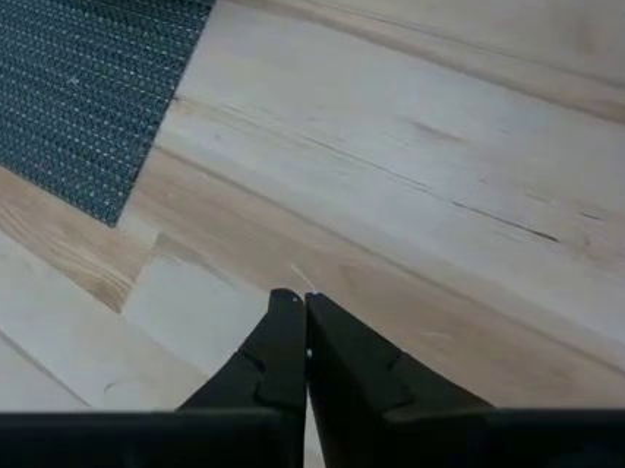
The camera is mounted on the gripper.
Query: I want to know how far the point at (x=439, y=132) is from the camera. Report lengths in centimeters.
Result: around 18.6 cm
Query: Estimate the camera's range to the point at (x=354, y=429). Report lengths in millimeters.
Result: around 70 mm
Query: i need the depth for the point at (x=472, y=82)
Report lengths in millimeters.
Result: around 185 mm
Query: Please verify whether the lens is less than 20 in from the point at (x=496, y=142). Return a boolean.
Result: true
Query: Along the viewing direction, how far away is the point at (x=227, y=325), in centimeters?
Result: around 19.6 cm
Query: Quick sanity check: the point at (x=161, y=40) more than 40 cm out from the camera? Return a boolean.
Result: false
